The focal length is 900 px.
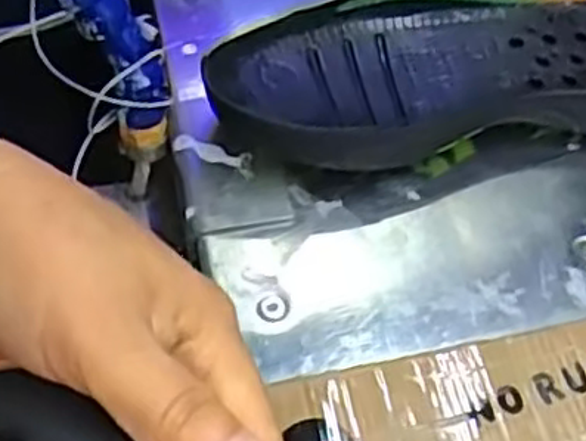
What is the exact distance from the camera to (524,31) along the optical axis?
493 millimetres

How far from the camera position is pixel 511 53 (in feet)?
1.587

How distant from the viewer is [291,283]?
1.365ft

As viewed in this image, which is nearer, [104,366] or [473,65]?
[104,366]

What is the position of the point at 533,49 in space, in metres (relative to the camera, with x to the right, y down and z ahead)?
(0.131, -0.093, 0.486)

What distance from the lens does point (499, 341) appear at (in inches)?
15.33

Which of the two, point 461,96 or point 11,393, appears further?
point 461,96

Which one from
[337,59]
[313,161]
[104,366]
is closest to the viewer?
[104,366]

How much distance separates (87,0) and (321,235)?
15.0 cm

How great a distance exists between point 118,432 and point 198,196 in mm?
228

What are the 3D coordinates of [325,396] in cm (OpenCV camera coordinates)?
(1.3, 7.1, 37.1)

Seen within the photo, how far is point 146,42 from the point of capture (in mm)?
422

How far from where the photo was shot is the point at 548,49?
486mm

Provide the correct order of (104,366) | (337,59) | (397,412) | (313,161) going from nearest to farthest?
1. (104,366)
2. (397,412)
3. (313,161)
4. (337,59)

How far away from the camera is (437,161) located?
46.7cm

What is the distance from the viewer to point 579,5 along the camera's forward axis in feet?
1.643

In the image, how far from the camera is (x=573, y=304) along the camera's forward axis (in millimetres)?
417

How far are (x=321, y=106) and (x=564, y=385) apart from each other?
0.175 meters

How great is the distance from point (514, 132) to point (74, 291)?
32.3cm

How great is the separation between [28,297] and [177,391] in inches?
1.60

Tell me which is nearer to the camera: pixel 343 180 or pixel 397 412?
pixel 397 412

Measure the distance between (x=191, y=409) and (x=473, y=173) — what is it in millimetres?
297

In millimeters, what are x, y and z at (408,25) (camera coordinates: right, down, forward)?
(64, -107, 492)
